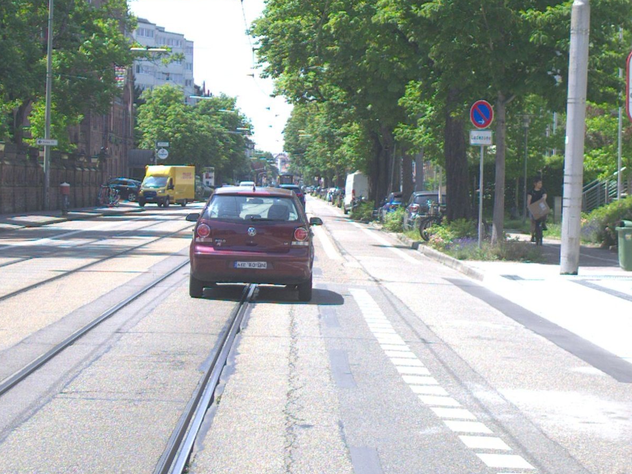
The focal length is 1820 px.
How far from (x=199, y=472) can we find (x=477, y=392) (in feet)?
15.0

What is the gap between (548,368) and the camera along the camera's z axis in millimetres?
16054

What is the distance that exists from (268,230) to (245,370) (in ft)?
25.8

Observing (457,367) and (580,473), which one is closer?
(580,473)

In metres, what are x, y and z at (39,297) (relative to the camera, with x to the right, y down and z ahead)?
(-3.48, 0.76, 22.82)

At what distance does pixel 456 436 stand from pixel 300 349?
5.66 metres

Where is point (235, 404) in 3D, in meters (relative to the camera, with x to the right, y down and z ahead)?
(-0.56, 1.16, 12.63)

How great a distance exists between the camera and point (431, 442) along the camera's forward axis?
10.8 m

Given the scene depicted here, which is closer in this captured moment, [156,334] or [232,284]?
[156,334]

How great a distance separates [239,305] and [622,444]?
11585 mm

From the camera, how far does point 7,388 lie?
43.0 ft

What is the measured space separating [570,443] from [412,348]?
20.0ft

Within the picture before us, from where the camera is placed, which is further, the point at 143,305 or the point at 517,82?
the point at 517,82

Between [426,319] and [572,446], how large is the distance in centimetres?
1025

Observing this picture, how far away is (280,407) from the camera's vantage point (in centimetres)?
1241

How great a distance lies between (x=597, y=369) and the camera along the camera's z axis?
54.0ft

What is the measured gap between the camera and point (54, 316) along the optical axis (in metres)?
20.0

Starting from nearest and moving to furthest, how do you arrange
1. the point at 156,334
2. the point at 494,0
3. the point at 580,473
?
the point at 580,473 < the point at 156,334 < the point at 494,0

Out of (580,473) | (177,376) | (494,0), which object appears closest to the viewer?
(580,473)

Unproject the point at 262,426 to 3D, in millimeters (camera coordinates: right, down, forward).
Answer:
(-337, 1185, 11467)

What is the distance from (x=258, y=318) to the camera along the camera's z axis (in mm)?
20229

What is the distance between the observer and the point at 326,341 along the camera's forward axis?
58.0 ft

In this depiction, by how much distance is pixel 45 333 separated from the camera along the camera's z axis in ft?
58.1
